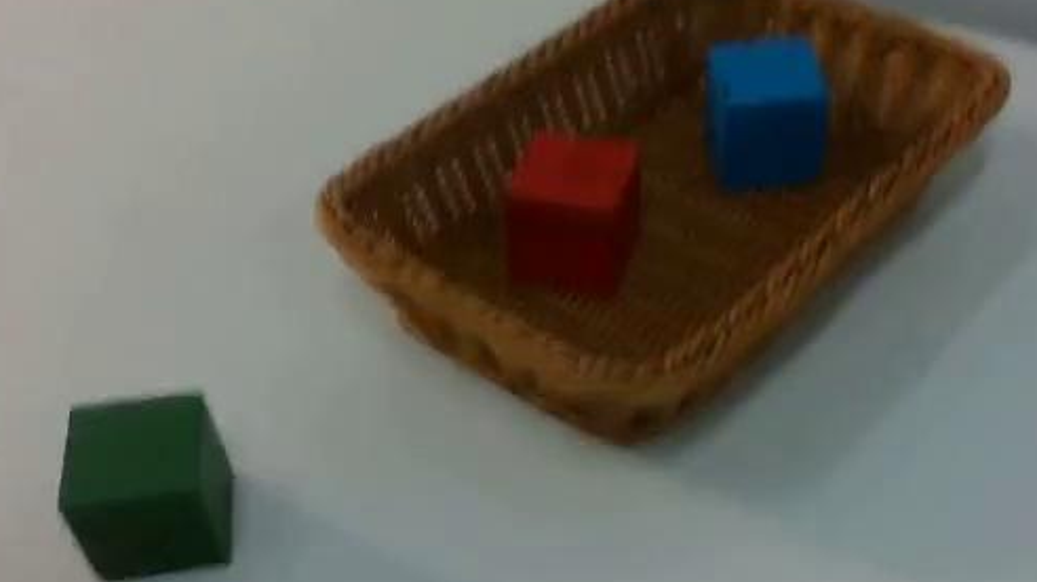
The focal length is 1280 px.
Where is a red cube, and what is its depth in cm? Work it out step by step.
Pixel: (574, 207)
Edges: (565, 291), (576, 138)
Size in the image = √((576 - 565)² + (291 - 138)²) = 153 px
Physical size ≈ 6.7 cm
Distance from the camera = focal length × physical size / size in the image = 1280 × 6.7 / 153 = 56.1 cm
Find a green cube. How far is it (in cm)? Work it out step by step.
Pixel: (148, 483)
Edges: (135, 400), (155, 574)
Size in the image = √((155 - 135)² + (574 - 400)²) = 175 px
Physical size ≈ 6.5 cm
Distance from the camera = focal length × physical size / size in the image = 1280 × 6.5 / 175 = 47.5 cm
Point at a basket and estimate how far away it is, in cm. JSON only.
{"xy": [435, 294], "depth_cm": 49.7}
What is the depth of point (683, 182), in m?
0.630
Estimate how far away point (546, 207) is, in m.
0.541
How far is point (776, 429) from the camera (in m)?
0.529
